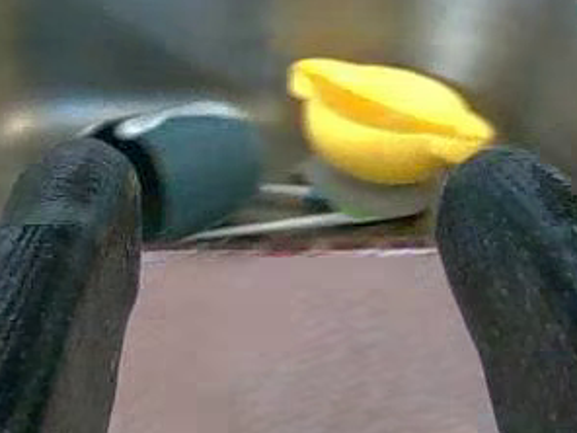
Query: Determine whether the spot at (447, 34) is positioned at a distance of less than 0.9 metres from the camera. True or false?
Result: True
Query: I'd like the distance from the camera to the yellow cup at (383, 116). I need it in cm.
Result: 53.7 centimetres
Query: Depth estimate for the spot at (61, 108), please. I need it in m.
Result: 0.547 metres
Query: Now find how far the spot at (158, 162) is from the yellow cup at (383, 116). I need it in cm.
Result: 17.5 centimetres
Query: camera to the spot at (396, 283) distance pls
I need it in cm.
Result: 24.9 centimetres
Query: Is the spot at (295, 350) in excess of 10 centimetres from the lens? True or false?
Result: True
